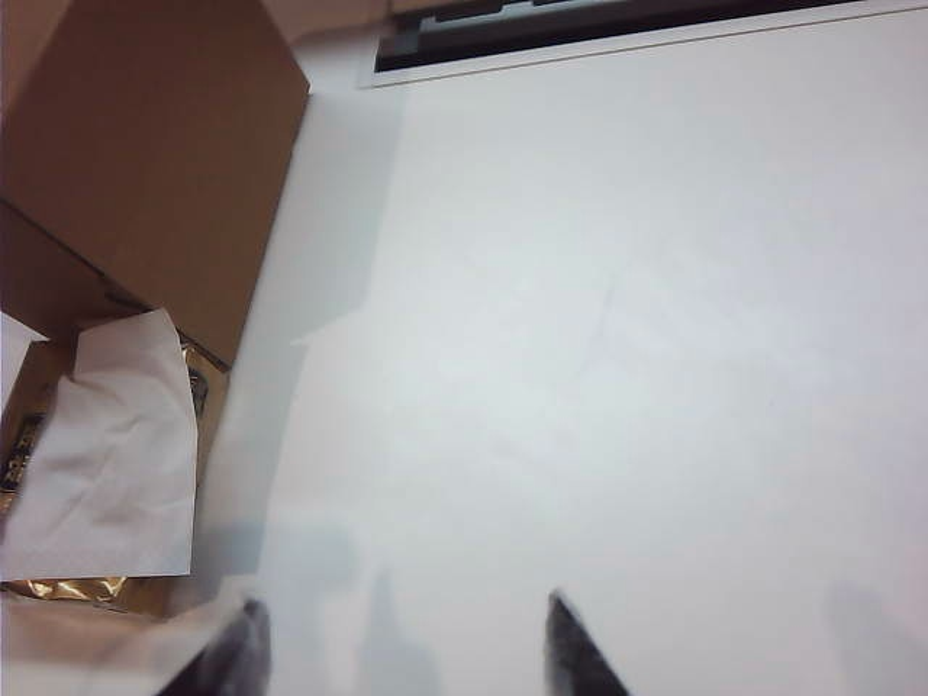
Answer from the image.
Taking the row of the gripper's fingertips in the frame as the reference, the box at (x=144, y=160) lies above it.
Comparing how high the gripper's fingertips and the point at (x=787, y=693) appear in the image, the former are higher.
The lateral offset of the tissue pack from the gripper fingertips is 17.4 cm to the left.
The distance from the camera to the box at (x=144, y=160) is 33.1 cm.
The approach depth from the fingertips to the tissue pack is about 17.8 cm.
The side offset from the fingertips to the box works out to 16.0 cm to the left.
